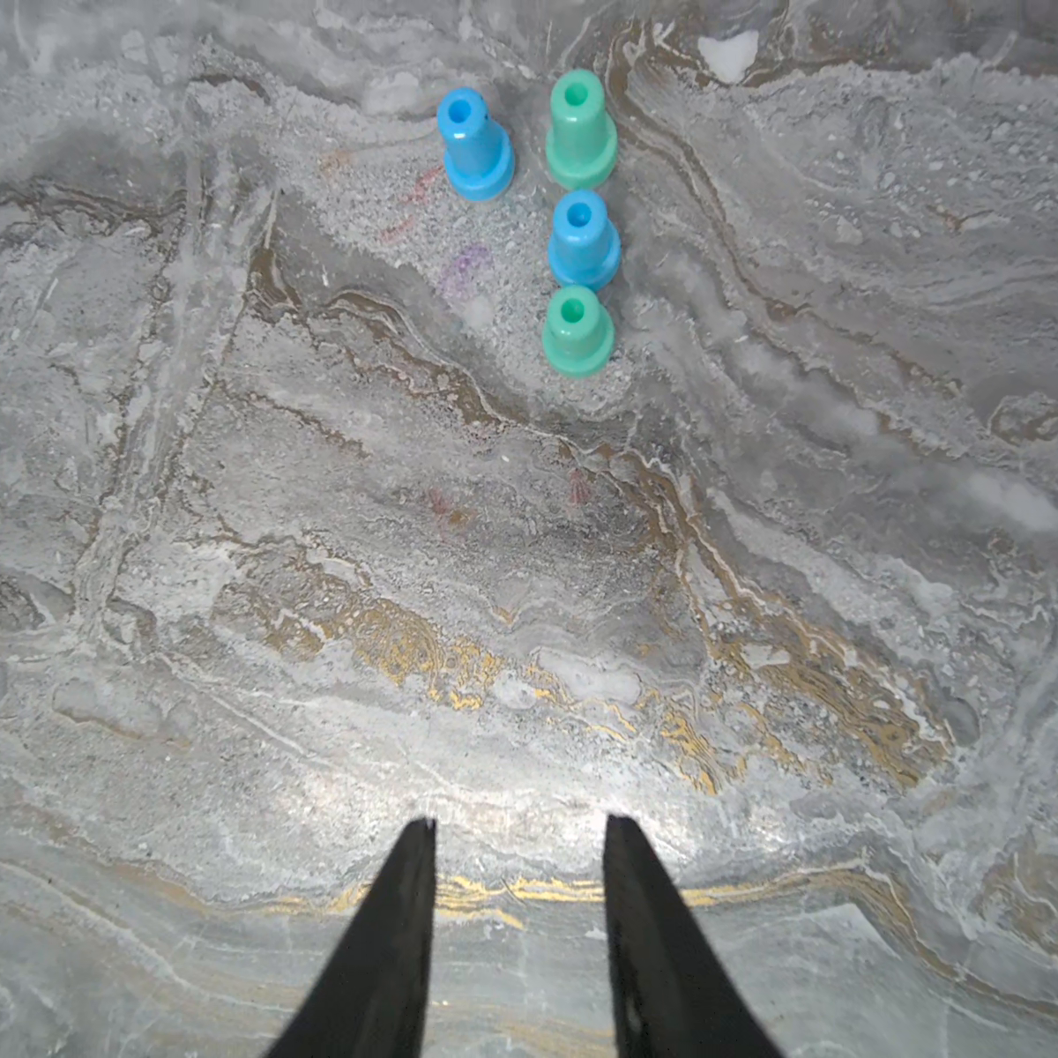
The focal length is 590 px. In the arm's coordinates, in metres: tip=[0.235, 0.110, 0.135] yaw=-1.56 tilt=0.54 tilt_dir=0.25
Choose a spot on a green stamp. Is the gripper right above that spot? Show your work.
Green stamp: pixel (576, 332)
Where the gripper would land: (576, 686)
Error right in the image ≈ 0.001 m
Error up in the image ≈ 0.113 m
Image right, in the arm's axes = (cos(yaw), sin(yaw)) = (cos(-1.56), sin(-1.56)) = (0.011, -1.000)
Image up, in the arm's axes = (-sin(yaw), cos(yaw)) = (1.000, 0.011)
Move = error right · image right + error up · image up = 0.001 · (0.011, -1.000) + 0.113 · (1.000, 0.011) = (0.113, 0.000) m
New position = tip + move = (0.235, 0.110) + (0.113, 0.000) = (0.348, 0.110) m
Length of the move = √(0.113² + 0.000²) = 0.113 m
Lined up (within 0.02 m)? 0.113 ≥ 0.02, so no
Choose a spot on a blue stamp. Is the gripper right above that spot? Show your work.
Blue stamp: pixel (476, 147)
Where the gripper would land: (576, 686)
Error right in the image ≈ -0.033 m
Error up in the image ≈ 0.175 m
Image right, in the arm's axes = (cos(yaw), sin(yaw)) = (cos(-1.56), sin(-1.56)) = (0.011, -1.000)
Image up, in the arm's axes = (-sin(yaw), cos(yaw)) = (1.000, 0.011)
Move = error right · image right + error up · image up = -0.033 · (0.011, -1.000) + 0.175 · (1.000, 0.011) = (0.175, 0.035) m
New position = tip + move = (0.235, 0.110) + (0.175, 0.035) = (0.410, 0.145) m
Length of the move = √(0.175² + 0.035²) = 0.178 m
Lined up (within 0.02 m)? 0.178 ≥ 0.02, so no
